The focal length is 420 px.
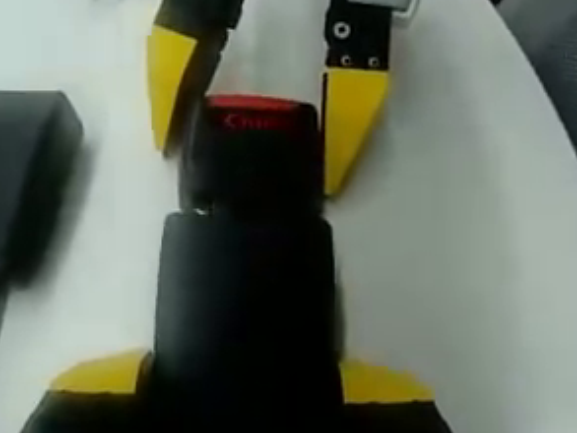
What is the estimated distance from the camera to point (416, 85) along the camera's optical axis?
0.681ft

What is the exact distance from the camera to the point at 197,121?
145mm

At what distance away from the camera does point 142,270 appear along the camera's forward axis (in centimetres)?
14.3

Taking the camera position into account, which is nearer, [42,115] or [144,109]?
[42,115]

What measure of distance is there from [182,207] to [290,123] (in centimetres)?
4.9

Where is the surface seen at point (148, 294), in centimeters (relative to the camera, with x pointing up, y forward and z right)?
(-2.8, 14.0, -4.8)

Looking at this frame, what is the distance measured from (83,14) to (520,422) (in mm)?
304

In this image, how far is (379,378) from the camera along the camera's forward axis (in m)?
0.102

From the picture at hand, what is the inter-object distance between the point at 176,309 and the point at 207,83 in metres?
0.106

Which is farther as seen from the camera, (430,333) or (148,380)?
(430,333)

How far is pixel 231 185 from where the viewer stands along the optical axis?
0.137 m

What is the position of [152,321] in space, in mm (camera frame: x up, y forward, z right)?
(-37, 135, -46)

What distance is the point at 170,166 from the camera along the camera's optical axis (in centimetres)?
16.5

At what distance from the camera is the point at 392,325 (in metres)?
0.147

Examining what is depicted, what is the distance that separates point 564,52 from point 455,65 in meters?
0.089

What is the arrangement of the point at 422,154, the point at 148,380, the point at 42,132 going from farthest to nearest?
the point at 422,154 > the point at 42,132 > the point at 148,380

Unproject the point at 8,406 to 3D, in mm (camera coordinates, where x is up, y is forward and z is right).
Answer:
(-70, 111, -93)

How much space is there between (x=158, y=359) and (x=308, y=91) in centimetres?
14.1

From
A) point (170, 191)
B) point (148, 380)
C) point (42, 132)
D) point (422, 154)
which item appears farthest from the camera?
point (422, 154)

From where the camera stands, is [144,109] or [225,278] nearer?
[225,278]

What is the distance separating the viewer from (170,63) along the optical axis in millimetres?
150

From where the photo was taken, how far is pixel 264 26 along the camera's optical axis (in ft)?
0.707

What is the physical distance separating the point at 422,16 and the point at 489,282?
17.7cm
